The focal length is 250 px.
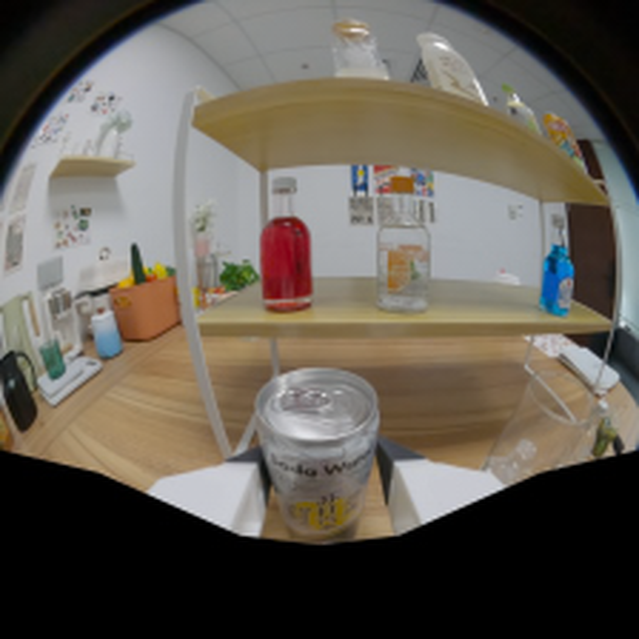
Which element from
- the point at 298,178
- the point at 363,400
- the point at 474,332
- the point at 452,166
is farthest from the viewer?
the point at 298,178

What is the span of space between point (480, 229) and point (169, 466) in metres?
2.363

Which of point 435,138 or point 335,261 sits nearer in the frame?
point 435,138

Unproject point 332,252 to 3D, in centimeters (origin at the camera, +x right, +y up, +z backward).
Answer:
(9.9, 54.1, -190.6)

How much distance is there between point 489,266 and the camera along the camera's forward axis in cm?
179.6

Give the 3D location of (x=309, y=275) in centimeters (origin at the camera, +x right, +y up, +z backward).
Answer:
(-0.7, 3.4, -18.1)

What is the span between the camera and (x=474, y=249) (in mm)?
1770

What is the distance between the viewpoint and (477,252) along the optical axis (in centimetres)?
177.4

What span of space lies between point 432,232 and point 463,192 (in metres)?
0.503

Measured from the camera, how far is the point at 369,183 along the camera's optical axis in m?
1.707

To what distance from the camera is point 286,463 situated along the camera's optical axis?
0.288 ft

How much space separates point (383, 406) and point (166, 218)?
128.7cm

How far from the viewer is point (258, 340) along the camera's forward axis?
0.542 metres

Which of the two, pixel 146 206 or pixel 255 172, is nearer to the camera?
pixel 146 206

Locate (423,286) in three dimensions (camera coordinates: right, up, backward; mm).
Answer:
(71, 24, -159)

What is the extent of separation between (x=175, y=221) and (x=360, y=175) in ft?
6.348

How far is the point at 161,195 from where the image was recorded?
36.53 inches

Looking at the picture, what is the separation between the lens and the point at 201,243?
1245 mm

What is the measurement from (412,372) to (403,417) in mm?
122

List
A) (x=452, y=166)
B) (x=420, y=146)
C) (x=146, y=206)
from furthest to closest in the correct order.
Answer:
1. (x=146, y=206)
2. (x=452, y=166)
3. (x=420, y=146)

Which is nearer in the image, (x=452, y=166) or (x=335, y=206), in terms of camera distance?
(x=452, y=166)

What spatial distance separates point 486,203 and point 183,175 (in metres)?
2.350

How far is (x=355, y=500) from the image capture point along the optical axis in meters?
0.101
